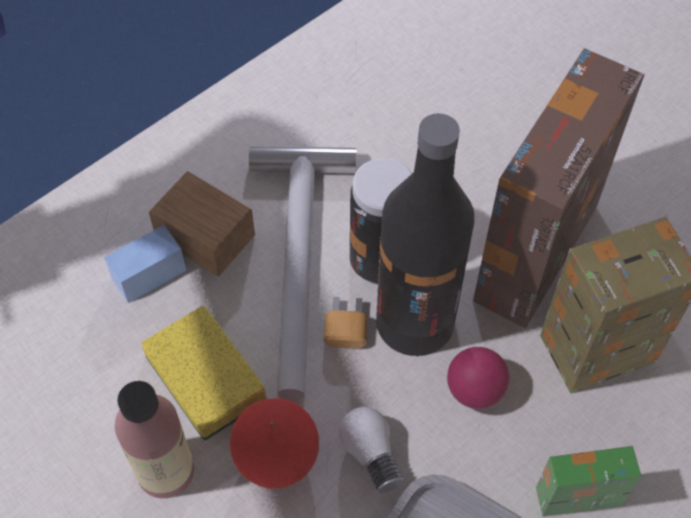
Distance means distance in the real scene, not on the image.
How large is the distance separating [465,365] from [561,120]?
231 millimetres

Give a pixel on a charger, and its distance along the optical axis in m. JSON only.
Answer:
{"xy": [345, 326], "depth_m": 1.032}

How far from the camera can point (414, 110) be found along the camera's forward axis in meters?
1.19

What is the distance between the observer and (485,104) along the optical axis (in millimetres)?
1196

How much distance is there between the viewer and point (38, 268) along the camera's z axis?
108.8 cm

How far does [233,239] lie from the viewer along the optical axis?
1.07 meters

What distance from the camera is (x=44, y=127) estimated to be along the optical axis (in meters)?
2.06

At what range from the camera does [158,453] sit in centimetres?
88.0

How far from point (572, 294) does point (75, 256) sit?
0.49 meters

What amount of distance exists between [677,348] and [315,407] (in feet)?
1.14

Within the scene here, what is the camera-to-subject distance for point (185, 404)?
0.98 m

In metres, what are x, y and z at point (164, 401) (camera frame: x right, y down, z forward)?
(-0.145, 0.114, 0.878)

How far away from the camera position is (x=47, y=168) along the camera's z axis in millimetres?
2012

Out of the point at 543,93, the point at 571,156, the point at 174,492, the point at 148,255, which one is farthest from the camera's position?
the point at 543,93

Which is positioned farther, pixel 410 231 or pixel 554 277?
pixel 554 277

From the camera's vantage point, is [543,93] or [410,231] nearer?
[410,231]

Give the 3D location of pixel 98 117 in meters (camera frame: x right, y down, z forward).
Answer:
(-0.465, -0.266, 2.072)

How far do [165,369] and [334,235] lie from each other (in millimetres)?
225
